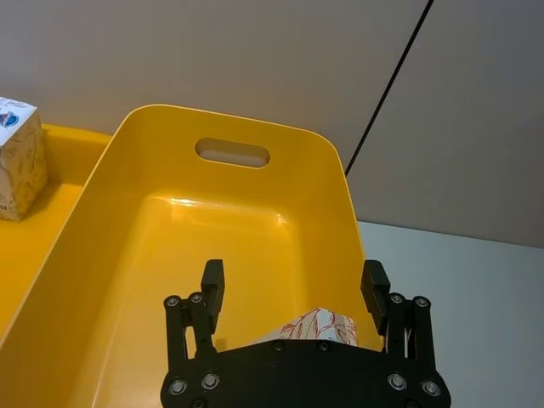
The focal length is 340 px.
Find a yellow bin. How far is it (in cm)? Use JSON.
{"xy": [163, 207], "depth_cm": 38.0}
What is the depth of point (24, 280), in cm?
29.3
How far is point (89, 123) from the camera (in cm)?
33.5
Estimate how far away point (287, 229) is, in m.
0.403
